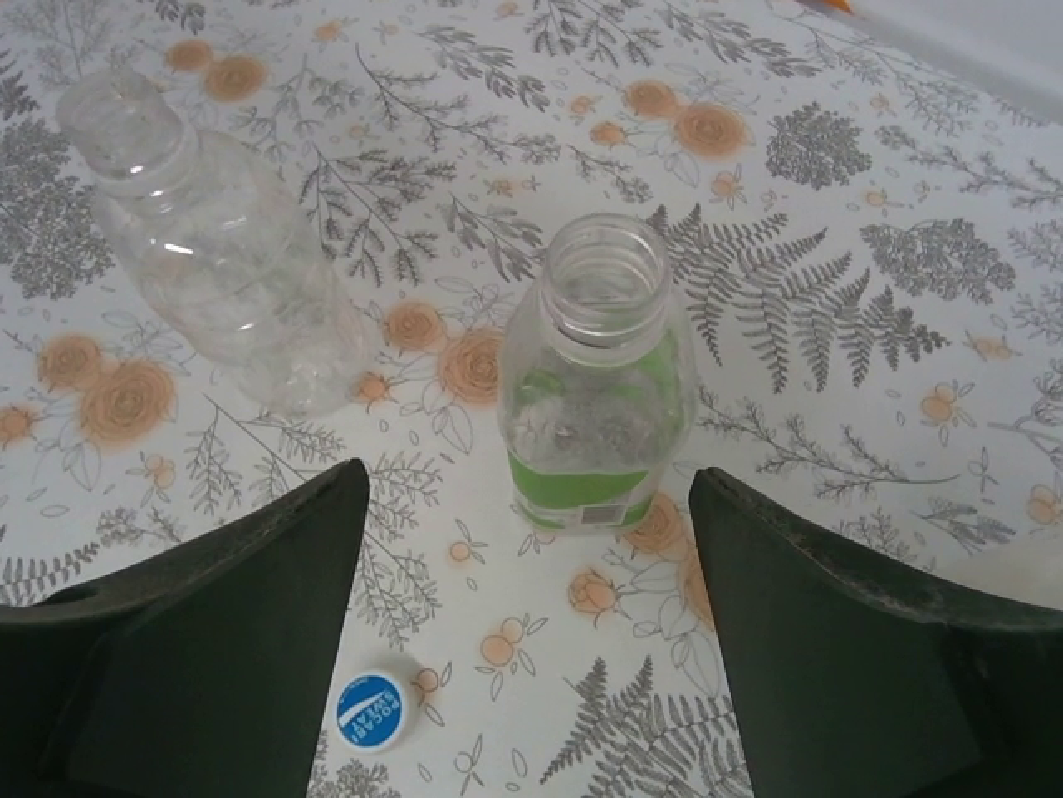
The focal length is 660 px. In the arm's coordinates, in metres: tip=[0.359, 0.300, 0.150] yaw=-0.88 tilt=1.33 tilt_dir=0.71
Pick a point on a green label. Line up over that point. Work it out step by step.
Green label: pixel (573, 489)
Spot straight below the gripper: (545, 589)
Gap right in the picture ≈ 0.012 m
Gap up in the picture ≈ 0.016 m
Picture right, in the arm's axes = (cos(yaw), sin(yaw)) = (cos(-0.88), sin(-0.88)) = (0.637, -0.771)
Picture up, in the arm's axes = (-sin(yaw), cos(yaw)) = (0.771, 0.637)
Move = gap right × picture right + gap up × picture up = 0.012 × (0.637, -0.771) + 0.016 × (0.771, 0.637) = (0.020, 0.001) m
New position = tip + move = (0.359, 0.300) + (0.020, 0.001) = (0.379, 0.301) m
Distance to move = √(0.020² + 0.001²) = 0.02002 m
Already lined up (within 0.02 m)? 0.02002 ≥ 0.02, so no
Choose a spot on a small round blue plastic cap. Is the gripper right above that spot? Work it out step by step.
Small round blue plastic cap: pixel (372, 710)
Spot straight below the gripper: (545, 589)
Gap right in the picture ≈ -0.063 m
Gap up in the picture ≈ -0.046 m
Picture right, in the arm's axes = (cos(yaw), sin(yaw)) = (cos(-0.88), sin(-0.88)) = (0.637, -0.771)
Picture up, in the arm's axes = (-sin(yaw), cos(yaw)) = (0.771, 0.637)
Move = gap right × picture right + gap up × picture up = -0.063 × (0.637, -0.771) + (-0.046) × (0.771, 0.637) = (-0.076, 0.019) m
New position = tip + move = (0.359, 0.300) + (-0.076, 0.019) = (0.283, 0.319) m
Distance to move = √((-0.076)² + 0.019²) = 0.078 m
Lined up (within 0.02 m)? 0.078 ≥ 0.02, so no
